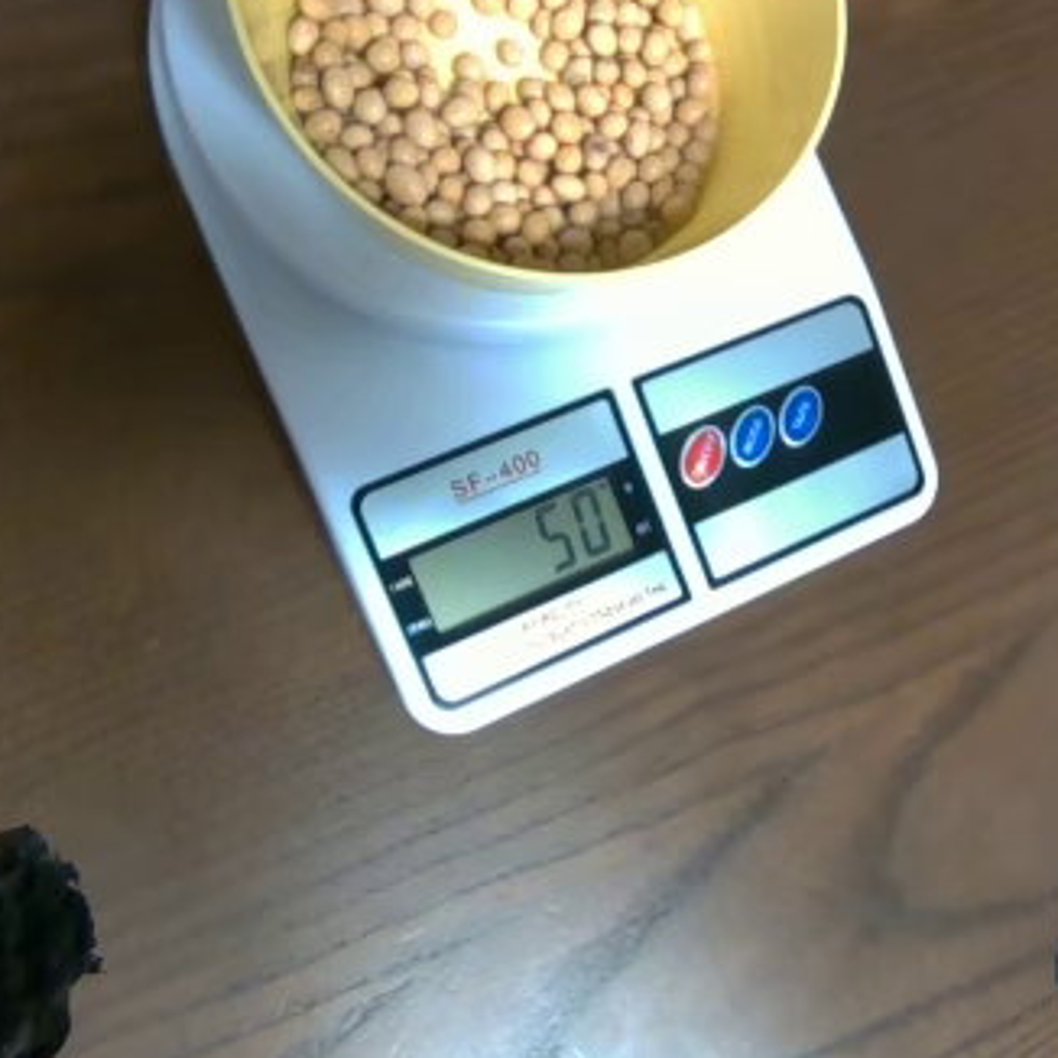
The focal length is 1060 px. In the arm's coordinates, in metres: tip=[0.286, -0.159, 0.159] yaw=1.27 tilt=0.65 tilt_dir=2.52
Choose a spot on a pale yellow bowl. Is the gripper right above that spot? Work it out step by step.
Pale yellow bowl: pixel (774, 1)
Going straight down, the gripper lands at: (415, 776)
Error right in the image ≈ 0.064 m
Error up in the image ≈ 0.169 m
Image right, in the arm's axes = (cos(yaw), sin(yaw)) = (cos(1.27), sin(1.27)) = (0.296, 0.955)
Image up, in the arm's axes = (-sin(yaw), cos(yaw)) = (-0.955, 0.296)
Move = error right × image right + error up × image up = 0.064 × (0.296, 0.955) + 0.169 × (-0.955, 0.296) = (-0.142, 0.111) m
Target = tip + move = (0.286, -0.159) + (-0.142, 0.111) = (0.144, -0.048) m
Distance to move = √((-0.142)² + 0.111²) = 0.180 m
Lined up (within 0.02 m)? 0.180 ≥ 0.02, so no
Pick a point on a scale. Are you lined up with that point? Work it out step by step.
Scale: pixel (598, 459)
Going straight down, the gripper lands at: (415, 776)
Error right in the image ≈ 0.038 m
Error up in the image ≈ 0.076 m
Image right, in the arm's axes = (cos(yaw), sin(yaw)) = (cos(1.27), sin(1.27)) = (0.296, 0.955)
Image up, in the arm's axes = (-sin(yaw), cos(yaw)) = (-0.955, 0.296)
Move = error right × image right + error up × image up = 0.038 × (0.296, 0.955) + 0.076 × (-0.955, 0.296) = (-0.061, 0.059) m
Target = tip + move = (0.286, -0.159) + (-0.061, 0.059) = (0.225, -0.100) m
Distance to move = √((-0.061)² + 0.059²) = 0.085 m
Lined up (within 0.02 m)? 0.085 ≥ 0.02, so no
